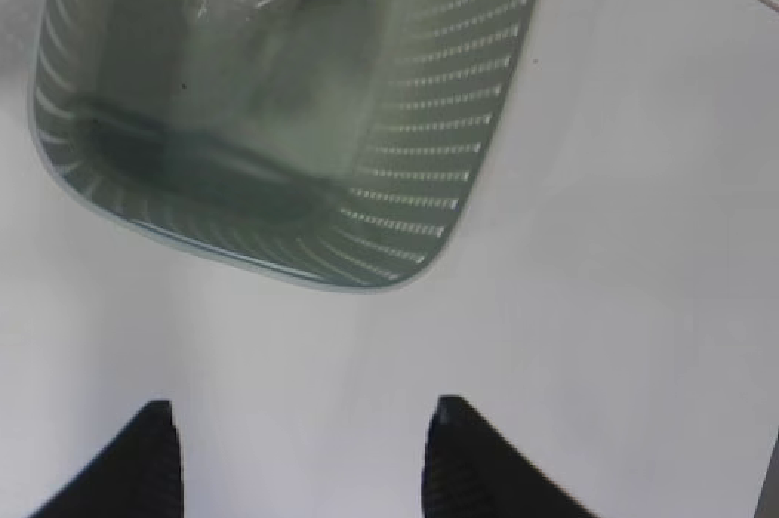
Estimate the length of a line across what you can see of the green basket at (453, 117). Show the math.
Actual size ≈ 16.0 cm
Edges: (28, 114), (499, 114)
Size in pixels = 499 - 28 = 471 px
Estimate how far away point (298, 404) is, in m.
0.341
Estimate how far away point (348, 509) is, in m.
0.354
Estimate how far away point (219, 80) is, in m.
0.315
